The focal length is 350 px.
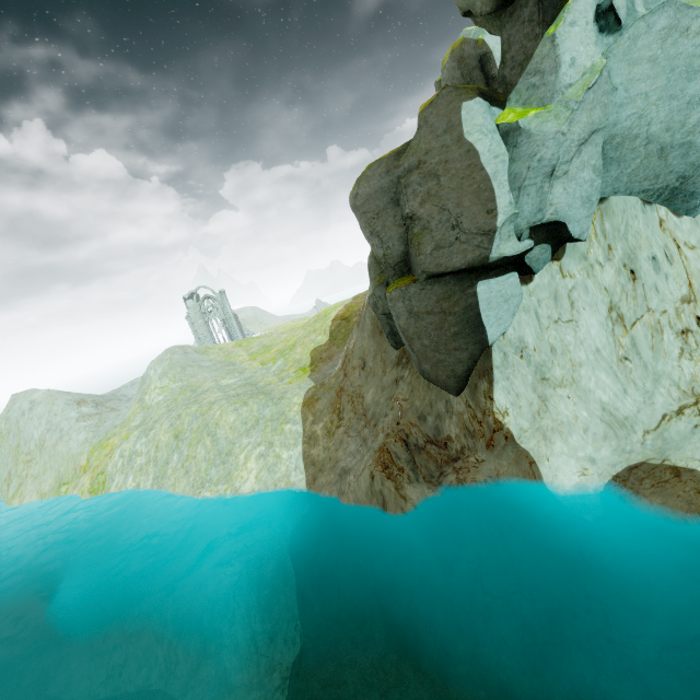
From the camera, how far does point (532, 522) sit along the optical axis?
12203 mm

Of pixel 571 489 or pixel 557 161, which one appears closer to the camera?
pixel 557 161

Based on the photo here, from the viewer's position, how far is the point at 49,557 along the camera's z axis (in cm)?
2491

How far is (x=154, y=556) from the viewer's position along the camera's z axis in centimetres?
1955

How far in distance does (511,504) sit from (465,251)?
9.53 m

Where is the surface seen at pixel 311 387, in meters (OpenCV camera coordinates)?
(-2.49, 2.42, 22.42)

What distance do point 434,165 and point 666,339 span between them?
1000cm

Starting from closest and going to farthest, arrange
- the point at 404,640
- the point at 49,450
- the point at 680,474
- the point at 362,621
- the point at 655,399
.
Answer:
the point at 680,474 < the point at 655,399 < the point at 404,640 < the point at 362,621 < the point at 49,450

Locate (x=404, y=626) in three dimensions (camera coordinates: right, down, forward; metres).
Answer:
(2.04, 10.39, 13.16)

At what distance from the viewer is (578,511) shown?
11.6 m

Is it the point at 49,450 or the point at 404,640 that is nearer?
the point at 404,640

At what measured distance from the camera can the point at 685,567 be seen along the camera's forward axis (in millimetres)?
9484

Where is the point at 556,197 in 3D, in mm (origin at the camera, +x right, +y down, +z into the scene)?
(6885, -5095, 11688)

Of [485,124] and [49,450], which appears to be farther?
[49,450]

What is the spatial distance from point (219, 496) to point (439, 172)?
19.5 m

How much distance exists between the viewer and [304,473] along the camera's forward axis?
18422mm

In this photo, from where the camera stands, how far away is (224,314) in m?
60.5

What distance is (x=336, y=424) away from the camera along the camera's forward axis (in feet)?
62.8

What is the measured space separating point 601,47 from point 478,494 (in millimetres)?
15838

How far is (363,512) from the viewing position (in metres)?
14.8

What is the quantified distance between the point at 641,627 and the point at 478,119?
16.1 m

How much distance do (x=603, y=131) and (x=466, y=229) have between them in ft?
16.6

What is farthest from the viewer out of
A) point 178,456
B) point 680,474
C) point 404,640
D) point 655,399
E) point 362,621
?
point 178,456
